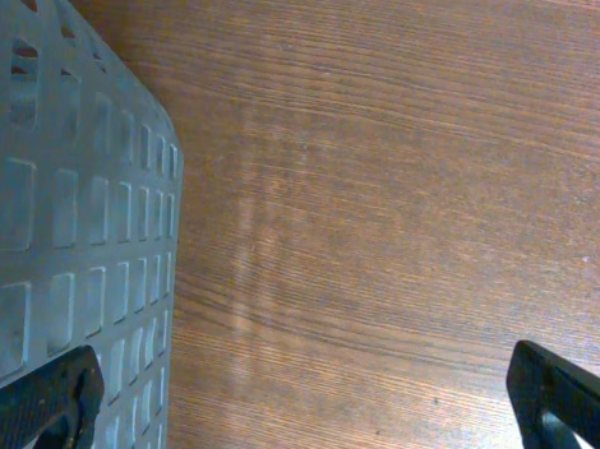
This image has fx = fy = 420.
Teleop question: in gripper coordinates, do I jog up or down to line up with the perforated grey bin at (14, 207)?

up

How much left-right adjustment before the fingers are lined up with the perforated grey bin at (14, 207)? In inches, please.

left 3.2 inches

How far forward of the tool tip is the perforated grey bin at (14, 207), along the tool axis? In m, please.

0.034 metres

